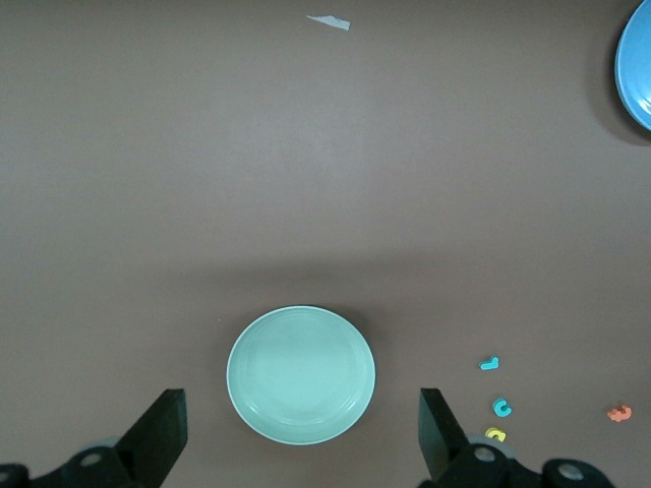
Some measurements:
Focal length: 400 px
Query: What depth does the camera see the point at 512,53 at?
Result: Somewhere near 0.496 m.
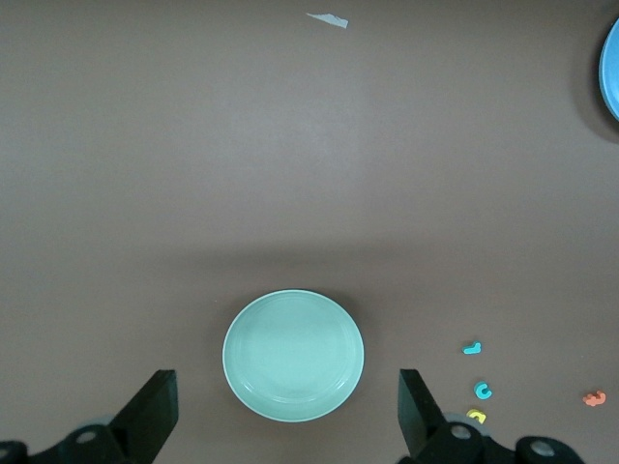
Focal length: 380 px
Query: What depth does the camera see the point at 81,74 at?
Result: Somewhere near 0.484 m.
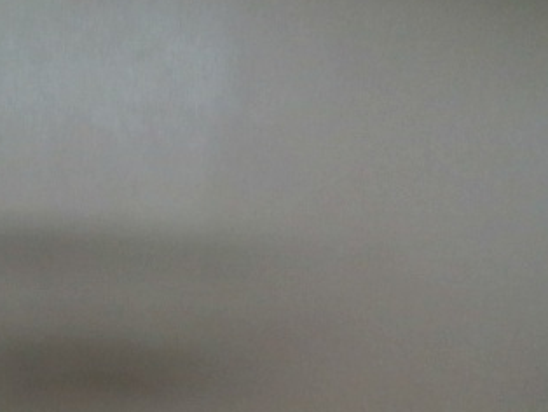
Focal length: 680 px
Query: What depth does the camera see the point at 323,254 at?
Result: Somewhere near 0.509 m.
